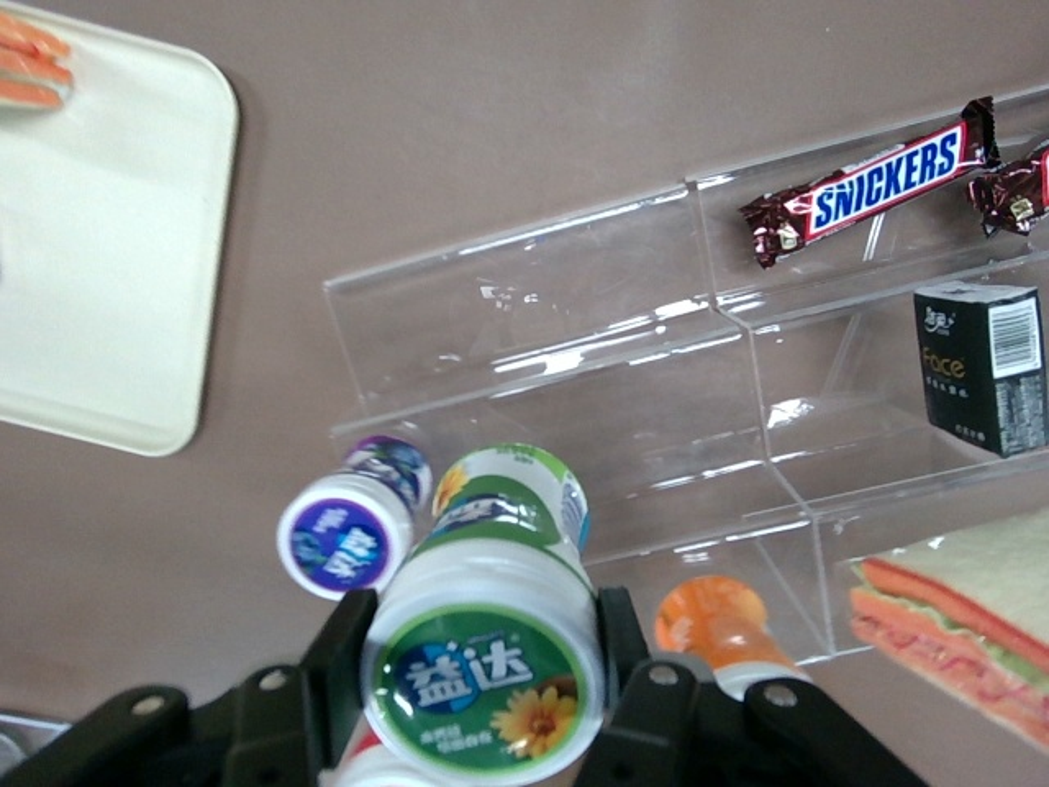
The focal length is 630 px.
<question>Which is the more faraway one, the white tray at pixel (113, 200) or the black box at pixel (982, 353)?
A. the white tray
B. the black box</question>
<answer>A</answer>
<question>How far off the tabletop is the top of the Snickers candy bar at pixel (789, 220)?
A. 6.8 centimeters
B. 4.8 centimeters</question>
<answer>B</answer>
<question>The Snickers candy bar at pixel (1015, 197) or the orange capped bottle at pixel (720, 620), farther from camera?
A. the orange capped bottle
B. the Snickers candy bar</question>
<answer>B</answer>
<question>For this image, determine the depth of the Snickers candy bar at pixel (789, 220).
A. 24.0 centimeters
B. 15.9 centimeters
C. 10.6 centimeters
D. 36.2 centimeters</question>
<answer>D</answer>
